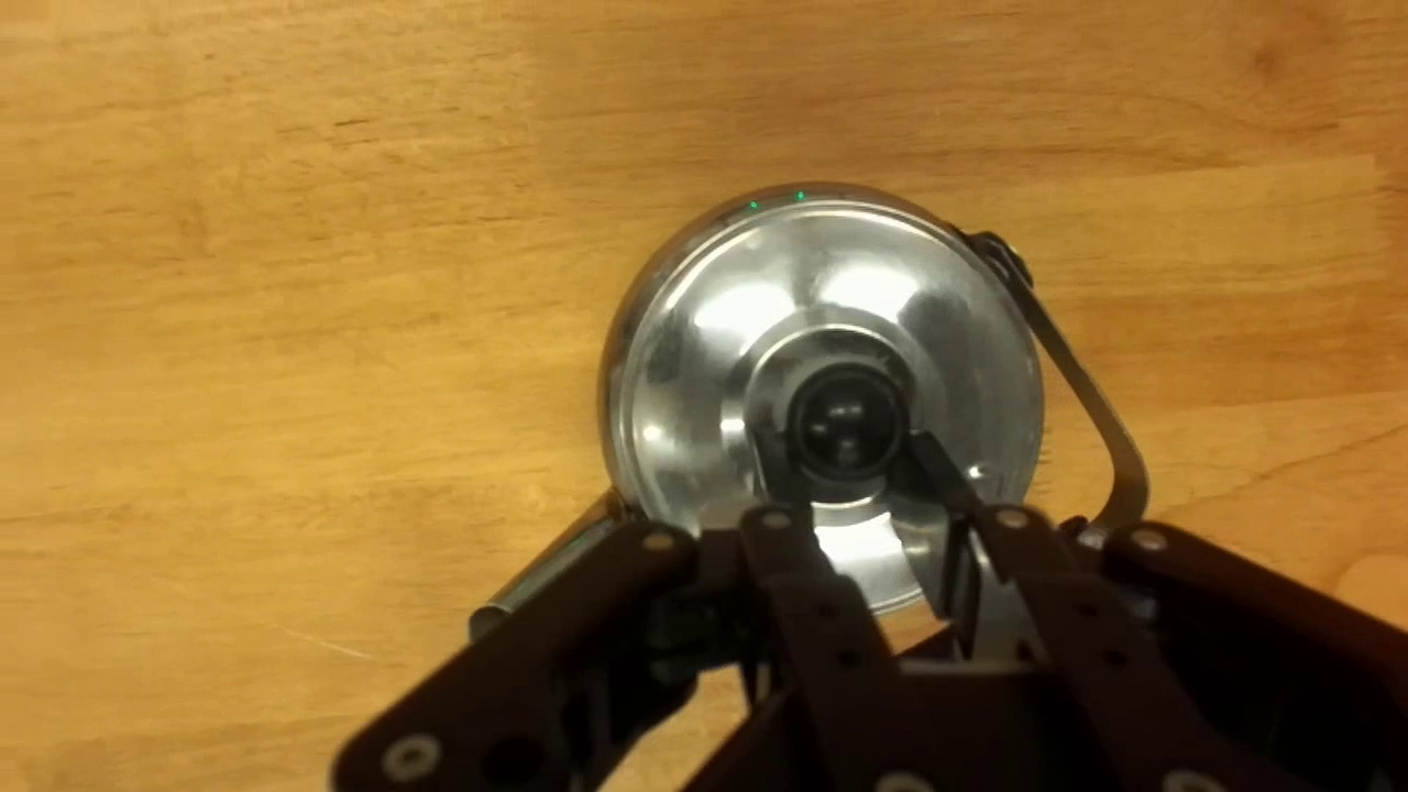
What gripper opening do I need for the dark knob seen at (848, 414)?
Answer: 0.9in
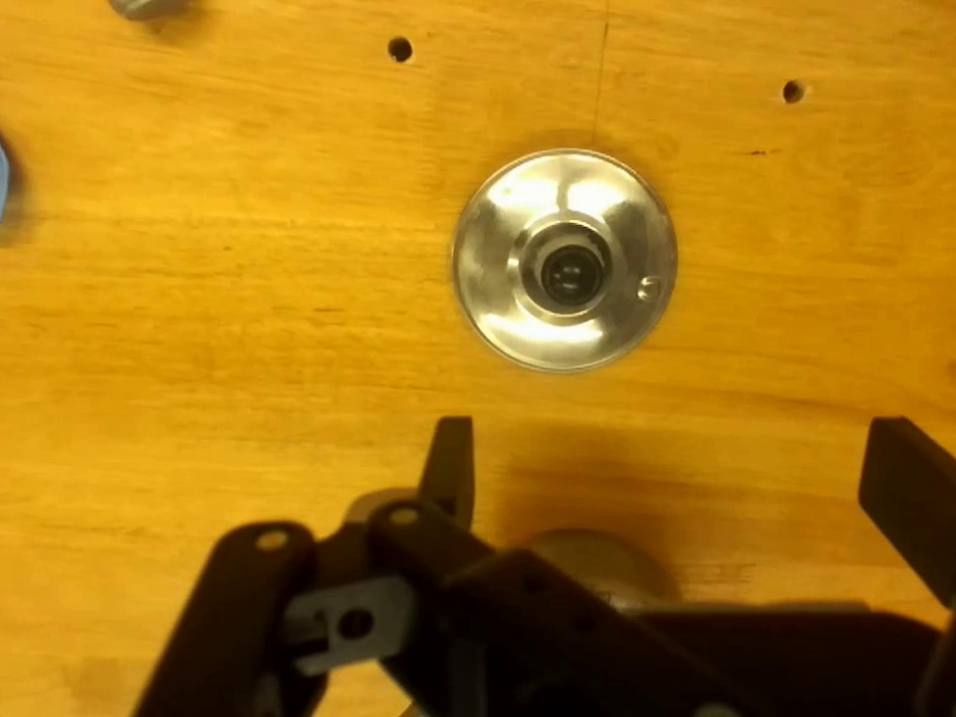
What gripper opening do I need for the shiny round lid seen at (564, 252)?
Answer: 3.7in
